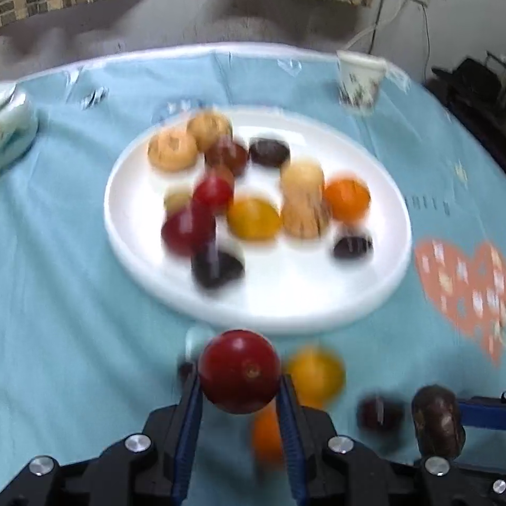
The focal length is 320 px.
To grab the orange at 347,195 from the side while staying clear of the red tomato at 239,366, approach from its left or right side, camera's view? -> Right.
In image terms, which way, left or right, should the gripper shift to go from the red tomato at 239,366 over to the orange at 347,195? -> Right.
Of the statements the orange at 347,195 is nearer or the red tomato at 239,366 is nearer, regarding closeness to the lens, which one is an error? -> The orange is nearer.
